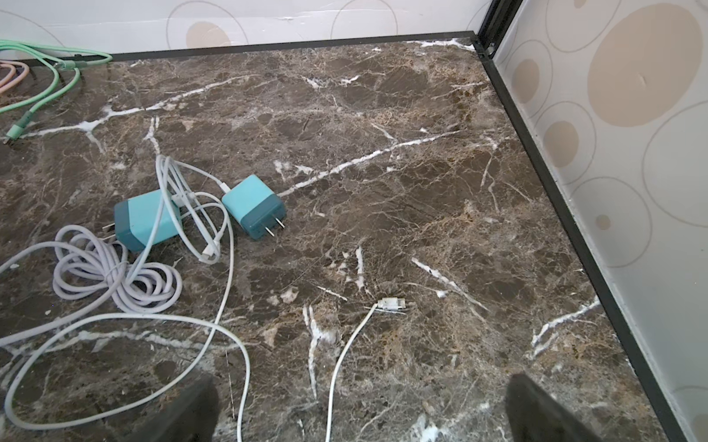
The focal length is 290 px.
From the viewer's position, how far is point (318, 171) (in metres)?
0.331

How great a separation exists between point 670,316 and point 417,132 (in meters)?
0.324

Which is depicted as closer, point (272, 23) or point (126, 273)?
point (126, 273)

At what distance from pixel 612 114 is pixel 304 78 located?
36.6cm

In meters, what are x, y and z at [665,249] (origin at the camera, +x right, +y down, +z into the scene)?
(0.319, 0.028, 0.292)

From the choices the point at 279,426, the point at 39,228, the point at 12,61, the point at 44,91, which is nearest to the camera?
the point at 279,426

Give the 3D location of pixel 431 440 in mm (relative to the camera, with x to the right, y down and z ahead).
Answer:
(63, 166, 234)

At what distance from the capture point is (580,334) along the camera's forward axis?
0.275 metres

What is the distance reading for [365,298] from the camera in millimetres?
277

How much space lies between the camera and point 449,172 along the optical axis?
34.1 centimetres

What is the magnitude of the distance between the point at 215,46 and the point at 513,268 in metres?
0.468

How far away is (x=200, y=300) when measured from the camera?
268mm

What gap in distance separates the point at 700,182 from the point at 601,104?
0.410 ft

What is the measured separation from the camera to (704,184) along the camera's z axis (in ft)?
0.838

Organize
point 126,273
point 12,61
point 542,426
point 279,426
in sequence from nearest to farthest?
point 542,426, point 279,426, point 126,273, point 12,61

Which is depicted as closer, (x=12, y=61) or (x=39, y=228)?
(x=39, y=228)

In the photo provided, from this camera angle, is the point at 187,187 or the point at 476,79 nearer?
the point at 187,187

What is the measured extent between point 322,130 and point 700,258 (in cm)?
39.5

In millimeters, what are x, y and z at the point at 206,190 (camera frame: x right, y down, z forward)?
(-153, -30, 312)

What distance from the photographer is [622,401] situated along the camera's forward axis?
0.253 metres

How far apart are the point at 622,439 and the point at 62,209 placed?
0.545 metres

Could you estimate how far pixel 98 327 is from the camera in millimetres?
253

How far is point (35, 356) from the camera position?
0.239 m
